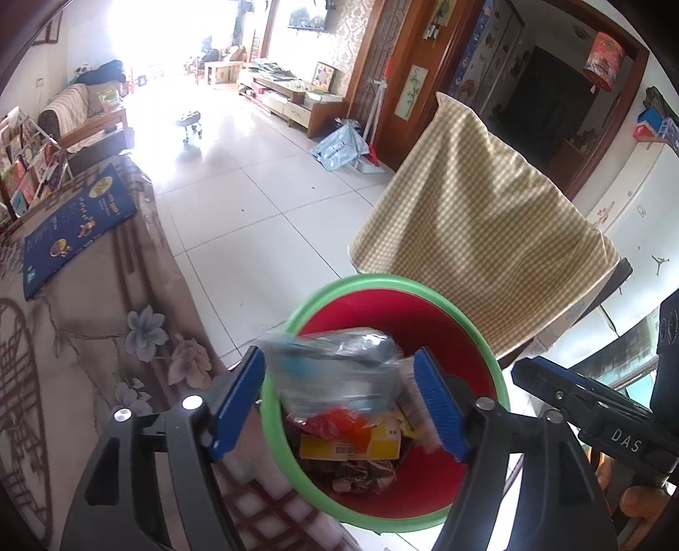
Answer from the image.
Q: What's the distance from my viewpoint to the spot at (436, 275)? Give it in centimeters.
A: around 47.1 centimeters
Q: Depth-wise, which is further back, the spot at (180, 193) or the spot at (148, 142)?
A: the spot at (148, 142)
Q: Estimate how far from the lens the spot at (187, 418) is. Give it in centimeters.
A: around 6.1 centimeters
Q: In this image, which is closer: the spot at (289, 102) or the spot at (548, 215)?
A: the spot at (548, 215)
Q: What is the distance between the camera and the spot at (423, 442)? Give it in centimeters.
A: around 28.6 centimeters
